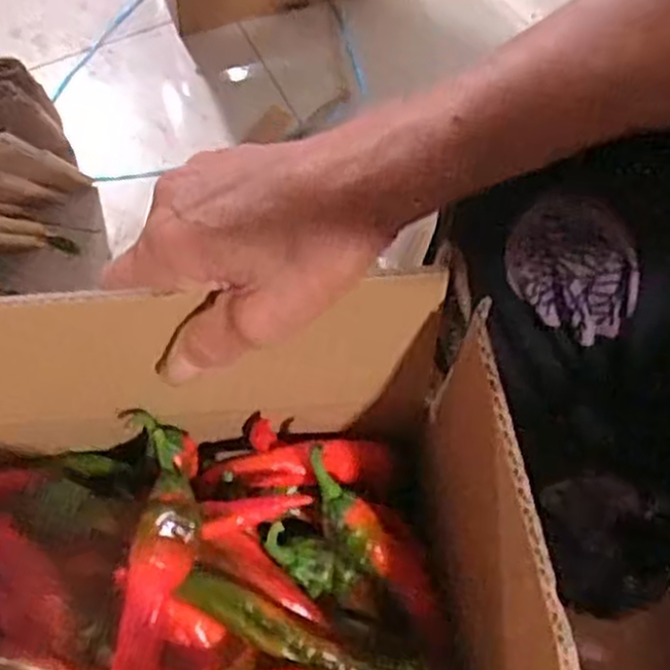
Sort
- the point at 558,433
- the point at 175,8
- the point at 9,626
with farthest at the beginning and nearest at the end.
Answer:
the point at 175,8, the point at 558,433, the point at 9,626

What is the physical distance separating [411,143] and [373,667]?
218 millimetres

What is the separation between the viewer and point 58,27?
81.8 centimetres

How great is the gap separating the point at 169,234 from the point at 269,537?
0.514 feet

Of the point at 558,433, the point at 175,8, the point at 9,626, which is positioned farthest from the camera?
the point at 175,8

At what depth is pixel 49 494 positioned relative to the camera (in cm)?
37.6

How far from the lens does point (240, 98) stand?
82.9 centimetres

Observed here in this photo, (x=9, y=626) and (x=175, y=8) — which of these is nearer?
(x=9, y=626)

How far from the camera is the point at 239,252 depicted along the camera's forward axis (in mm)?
275

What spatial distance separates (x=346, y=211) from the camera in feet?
0.891

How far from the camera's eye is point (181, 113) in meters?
0.798

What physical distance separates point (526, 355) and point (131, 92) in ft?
1.847

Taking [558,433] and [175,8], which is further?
[175,8]

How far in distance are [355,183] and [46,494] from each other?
0.726 feet

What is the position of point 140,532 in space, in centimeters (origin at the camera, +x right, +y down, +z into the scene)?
(-8.1, 8.1, 32.9)

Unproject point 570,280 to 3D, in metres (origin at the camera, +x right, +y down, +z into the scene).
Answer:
(0.085, -0.021, 0.313)

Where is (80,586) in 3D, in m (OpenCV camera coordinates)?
(-0.110, 0.108, 0.342)

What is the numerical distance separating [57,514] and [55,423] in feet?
0.136

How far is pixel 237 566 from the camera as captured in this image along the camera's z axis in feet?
1.185

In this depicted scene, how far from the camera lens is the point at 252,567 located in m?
0.365

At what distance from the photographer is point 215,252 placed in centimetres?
27.6

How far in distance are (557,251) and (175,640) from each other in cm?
22.6
